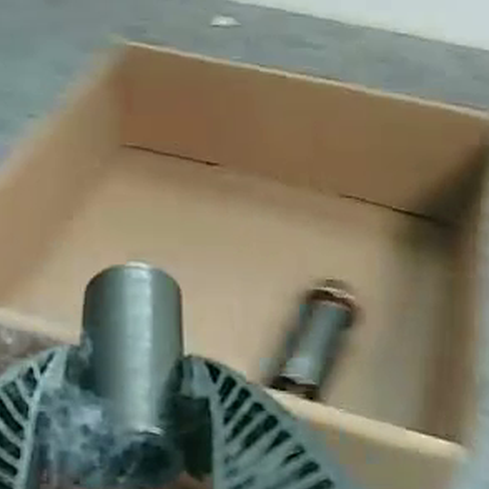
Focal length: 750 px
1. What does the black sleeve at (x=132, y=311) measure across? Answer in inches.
0.6 in
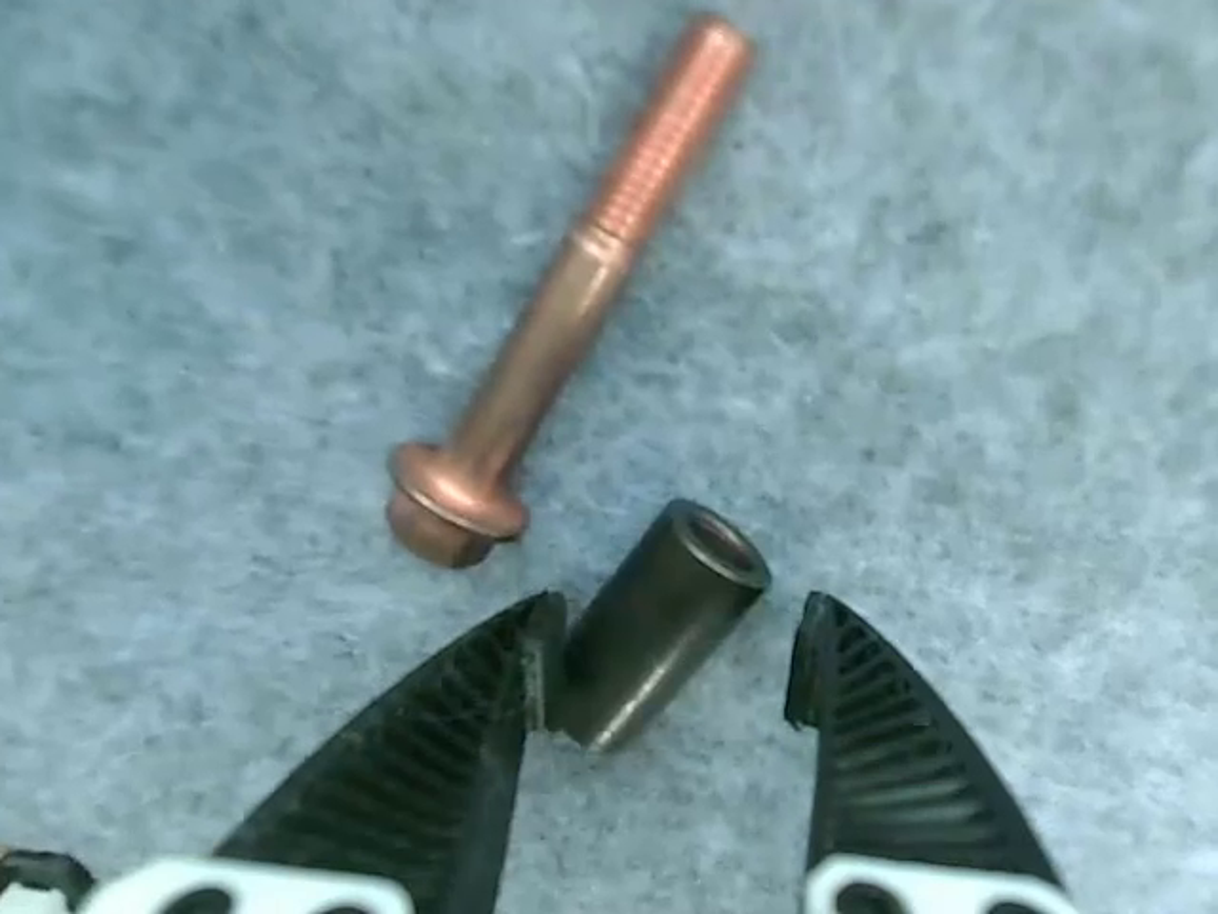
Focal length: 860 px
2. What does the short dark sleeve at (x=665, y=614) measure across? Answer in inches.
0.7 in
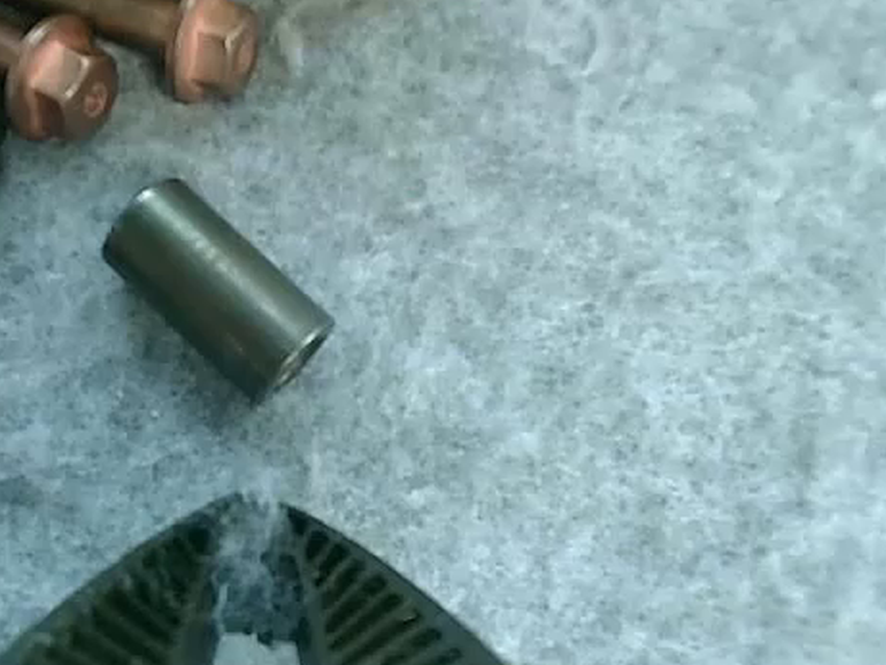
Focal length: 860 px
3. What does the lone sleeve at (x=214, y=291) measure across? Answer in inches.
0.7 in
